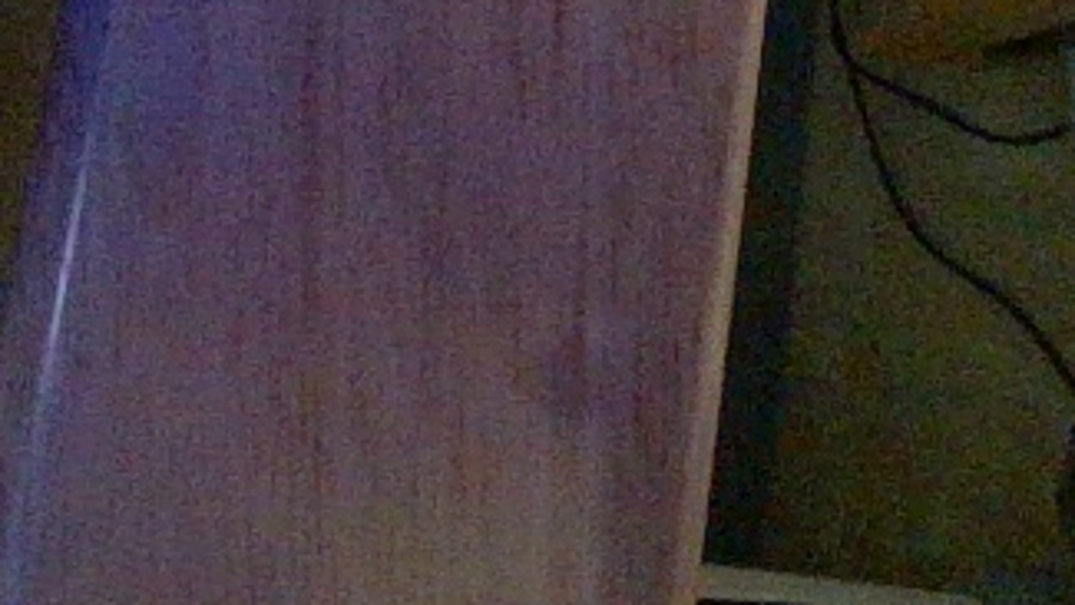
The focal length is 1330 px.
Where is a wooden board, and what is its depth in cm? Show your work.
Location: (418, 170)
Edges: (47, 120), (739, 209)
Apparent size = sqrt((739 - 47)^2 + (209 - 120)^2) = 698 px
True size ≈ 4.3 cm
Distance from the camera = focal length * true size / apparent size = 1330 * 4.3 / 698 = 8.2 cm
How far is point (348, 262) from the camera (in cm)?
7.9
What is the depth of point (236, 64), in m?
0.08
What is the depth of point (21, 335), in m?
0.08
